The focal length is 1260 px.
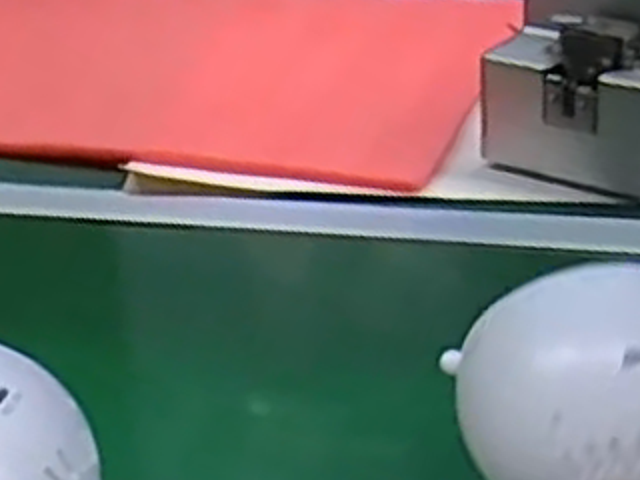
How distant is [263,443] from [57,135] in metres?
0.620

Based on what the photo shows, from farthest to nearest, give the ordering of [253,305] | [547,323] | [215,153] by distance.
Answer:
1. [253,305]
2. [215,153]
3. [547,323]

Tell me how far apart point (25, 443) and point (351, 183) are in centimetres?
43.7

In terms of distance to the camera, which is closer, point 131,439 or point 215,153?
point 215,153

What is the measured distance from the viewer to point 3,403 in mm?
430

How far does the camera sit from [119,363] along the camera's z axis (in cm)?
147.3

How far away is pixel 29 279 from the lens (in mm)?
1484

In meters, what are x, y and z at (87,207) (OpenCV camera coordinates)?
(-0.149, -0.021, 0.821)

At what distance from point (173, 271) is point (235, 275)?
70 millimetres

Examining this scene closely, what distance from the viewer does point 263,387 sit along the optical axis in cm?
144.5

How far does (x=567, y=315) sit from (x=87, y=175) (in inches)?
18.36

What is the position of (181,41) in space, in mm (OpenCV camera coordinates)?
(-116, -167, 1073)

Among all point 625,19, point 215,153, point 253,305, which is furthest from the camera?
point 253,305

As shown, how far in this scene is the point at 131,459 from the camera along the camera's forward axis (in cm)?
149.6

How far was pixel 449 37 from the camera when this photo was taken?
1.055 m

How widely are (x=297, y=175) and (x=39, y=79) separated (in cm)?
28.4

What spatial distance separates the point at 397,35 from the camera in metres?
1.065

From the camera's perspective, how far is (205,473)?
58.38 inches

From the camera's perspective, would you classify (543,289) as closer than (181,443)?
Yes

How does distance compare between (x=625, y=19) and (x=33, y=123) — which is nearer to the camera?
(x=625, y=19)

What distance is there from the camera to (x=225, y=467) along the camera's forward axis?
1.469 meters

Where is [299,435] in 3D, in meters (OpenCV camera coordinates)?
(-0.024, 0.224, 1.441)

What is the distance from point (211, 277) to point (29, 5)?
39.8 cm
